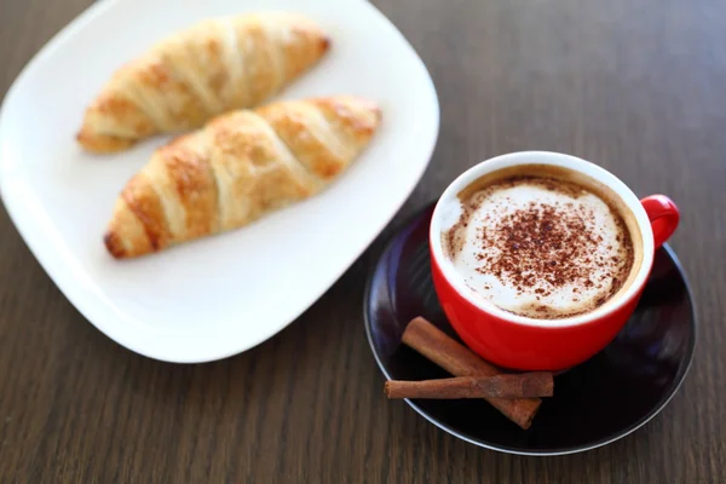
Edge to edge, the red coffee cup spans 9.1 cm.
The length of the croissant @ (237,172) is about 16.0 cm.
Measured end to end, the cinnamon stick @ (474,387) is approximately 7.0 cm.
Width-wise, the black saucer comes in at 13.6 cm.
